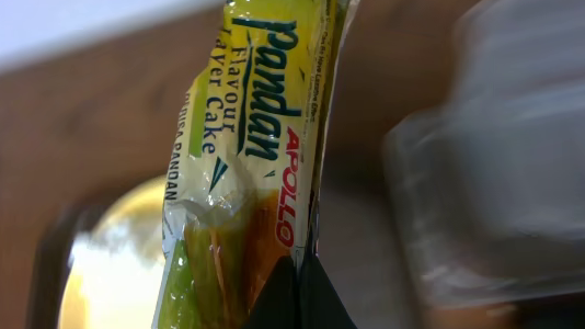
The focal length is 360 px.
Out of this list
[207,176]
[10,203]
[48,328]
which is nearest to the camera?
[207,176]

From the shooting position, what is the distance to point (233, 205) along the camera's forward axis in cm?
8.5

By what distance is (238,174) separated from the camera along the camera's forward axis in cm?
8.6

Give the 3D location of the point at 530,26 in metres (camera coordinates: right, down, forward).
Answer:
(0.209, -0.121, 0.307)

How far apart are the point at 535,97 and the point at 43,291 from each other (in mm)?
438

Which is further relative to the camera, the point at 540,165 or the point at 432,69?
the point at 432,69

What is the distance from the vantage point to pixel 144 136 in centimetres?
34.2

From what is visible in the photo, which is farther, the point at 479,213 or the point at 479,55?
the point at 479,55

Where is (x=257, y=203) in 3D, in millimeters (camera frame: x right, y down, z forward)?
(-8, 9, 85)

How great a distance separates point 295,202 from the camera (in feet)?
0.281

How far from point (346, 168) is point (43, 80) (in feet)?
1.152

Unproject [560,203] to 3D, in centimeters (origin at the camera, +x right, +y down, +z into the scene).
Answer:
(18.7, 2.7, 24.8)

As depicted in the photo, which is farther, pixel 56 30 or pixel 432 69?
pixel 56 30

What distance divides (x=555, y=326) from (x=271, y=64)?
26.5 cm

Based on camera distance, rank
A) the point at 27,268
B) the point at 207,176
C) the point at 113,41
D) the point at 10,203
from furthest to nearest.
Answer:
the point at 113,41 → the point at 10,203 → the point at 27,268 → the point at 207,176

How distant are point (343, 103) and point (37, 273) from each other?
30.8cm

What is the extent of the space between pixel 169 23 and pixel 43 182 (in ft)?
0.682

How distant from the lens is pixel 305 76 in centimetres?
9.0

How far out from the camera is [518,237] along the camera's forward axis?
0.827 feet

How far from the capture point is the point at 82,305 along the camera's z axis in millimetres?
282

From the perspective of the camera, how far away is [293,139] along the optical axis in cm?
8.8

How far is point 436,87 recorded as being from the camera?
1.006ft

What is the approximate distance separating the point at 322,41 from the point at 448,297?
228mm
